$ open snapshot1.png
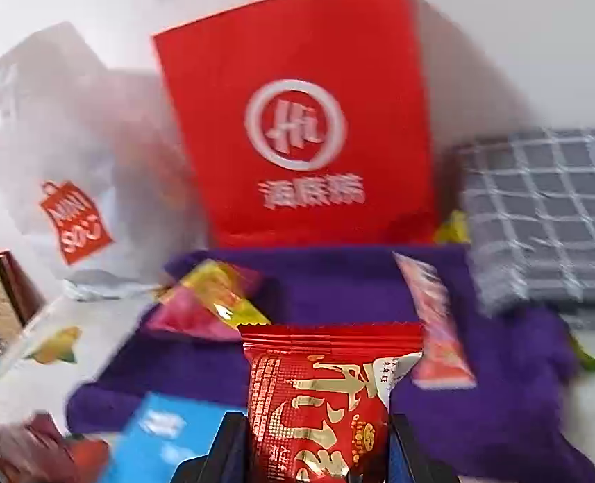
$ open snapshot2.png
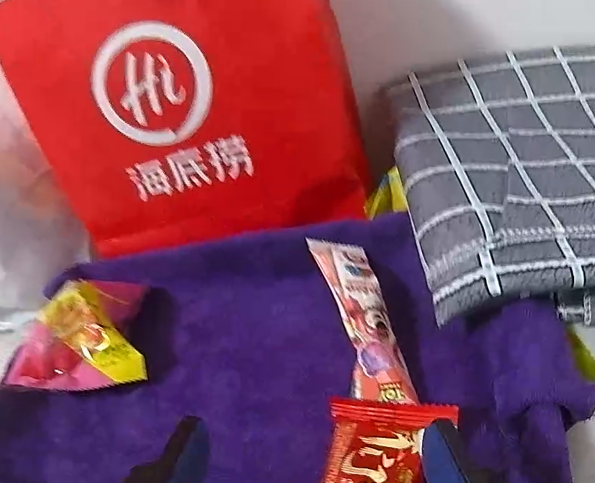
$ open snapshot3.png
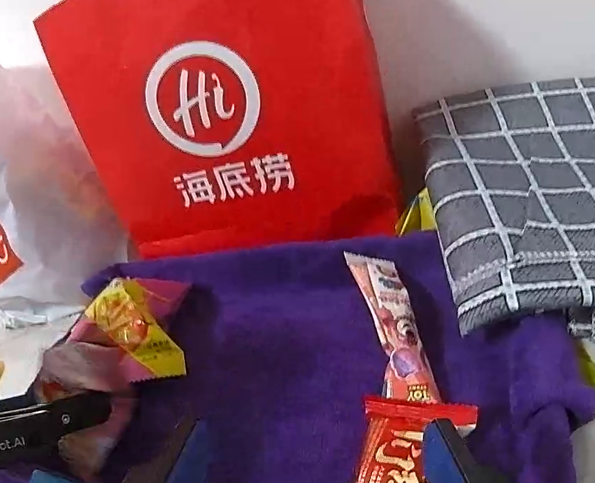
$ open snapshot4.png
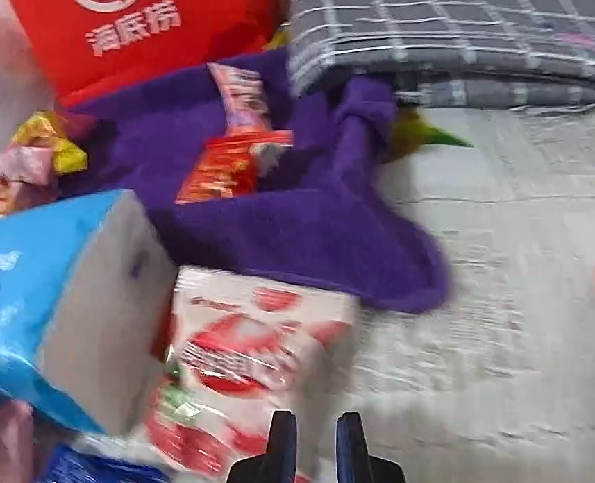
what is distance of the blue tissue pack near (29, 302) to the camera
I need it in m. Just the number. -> 0.125
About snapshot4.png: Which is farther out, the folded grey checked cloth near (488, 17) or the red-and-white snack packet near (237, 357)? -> folded grey checked cloth
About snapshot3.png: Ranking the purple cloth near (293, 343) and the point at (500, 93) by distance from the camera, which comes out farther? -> point at (500, 93)
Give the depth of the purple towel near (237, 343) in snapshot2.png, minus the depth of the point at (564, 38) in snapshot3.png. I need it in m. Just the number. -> -0.043
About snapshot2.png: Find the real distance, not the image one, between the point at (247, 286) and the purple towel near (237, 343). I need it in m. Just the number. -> 0.050
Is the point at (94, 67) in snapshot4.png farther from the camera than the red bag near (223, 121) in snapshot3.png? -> yes
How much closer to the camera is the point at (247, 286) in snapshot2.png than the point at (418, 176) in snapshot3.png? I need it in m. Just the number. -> 0.056
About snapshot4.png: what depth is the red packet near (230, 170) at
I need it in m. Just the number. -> 0.211
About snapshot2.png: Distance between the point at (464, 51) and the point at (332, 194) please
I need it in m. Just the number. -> 0.178
